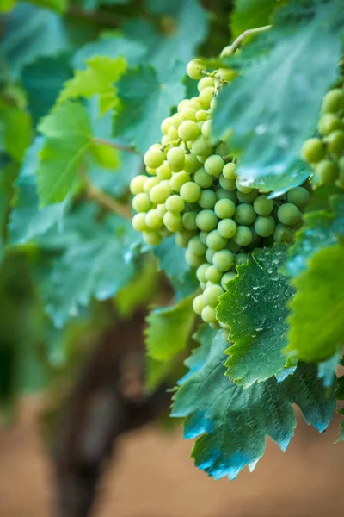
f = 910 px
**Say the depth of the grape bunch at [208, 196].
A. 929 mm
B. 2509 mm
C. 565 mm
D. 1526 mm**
C

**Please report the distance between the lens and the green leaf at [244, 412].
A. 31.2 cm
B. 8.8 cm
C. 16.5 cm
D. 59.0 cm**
D

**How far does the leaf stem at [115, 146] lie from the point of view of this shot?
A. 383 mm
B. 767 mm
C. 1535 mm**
B

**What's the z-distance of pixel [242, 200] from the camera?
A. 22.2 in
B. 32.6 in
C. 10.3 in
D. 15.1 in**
A

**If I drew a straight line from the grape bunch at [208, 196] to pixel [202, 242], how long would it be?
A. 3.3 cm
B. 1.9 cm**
A

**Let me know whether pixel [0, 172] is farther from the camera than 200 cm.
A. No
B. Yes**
A

